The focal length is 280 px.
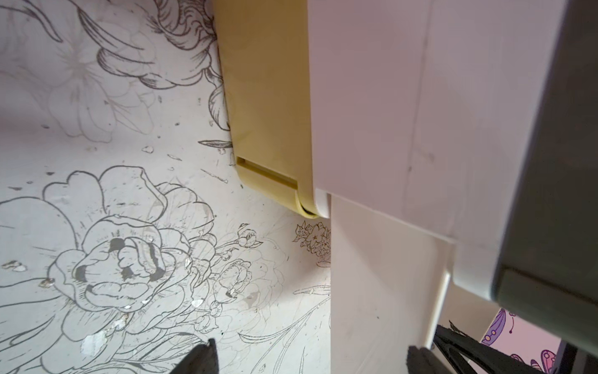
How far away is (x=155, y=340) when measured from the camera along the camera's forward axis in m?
0.174

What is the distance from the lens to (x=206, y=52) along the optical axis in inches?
6.06

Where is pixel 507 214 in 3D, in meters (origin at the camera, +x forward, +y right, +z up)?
(0.063, 0.049, -0.006)

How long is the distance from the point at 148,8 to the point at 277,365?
263 mm

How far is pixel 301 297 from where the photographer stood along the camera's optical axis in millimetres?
252

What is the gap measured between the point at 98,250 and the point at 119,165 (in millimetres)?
41

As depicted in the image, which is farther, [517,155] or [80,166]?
[80,166]

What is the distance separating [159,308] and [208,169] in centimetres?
8.3

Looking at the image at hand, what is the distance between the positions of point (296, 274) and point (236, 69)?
16.0 cm

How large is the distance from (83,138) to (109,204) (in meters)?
0.030

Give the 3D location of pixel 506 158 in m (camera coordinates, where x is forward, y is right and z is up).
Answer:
(0.061, 0.047, 0.006)

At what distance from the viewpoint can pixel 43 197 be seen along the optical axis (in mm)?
127

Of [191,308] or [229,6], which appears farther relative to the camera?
[191,308]

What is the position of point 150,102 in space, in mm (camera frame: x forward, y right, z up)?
(143, -71, 38)

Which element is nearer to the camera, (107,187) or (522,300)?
(522,300)

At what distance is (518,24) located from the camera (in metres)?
0.054

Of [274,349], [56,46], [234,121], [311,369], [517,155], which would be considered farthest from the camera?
[311,369]

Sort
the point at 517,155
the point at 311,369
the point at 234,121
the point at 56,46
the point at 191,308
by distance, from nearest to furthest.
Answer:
1. the point at 517,155
2. the point at 56,46
3. the point at 234,121
4. the point at 191,308
5. the point at 311,369

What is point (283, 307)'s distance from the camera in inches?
9.43

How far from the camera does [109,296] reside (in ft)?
0.498

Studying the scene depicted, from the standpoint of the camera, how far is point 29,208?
4.90 inches

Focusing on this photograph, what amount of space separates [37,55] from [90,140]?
0.033 meters

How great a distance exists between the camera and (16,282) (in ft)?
0.419
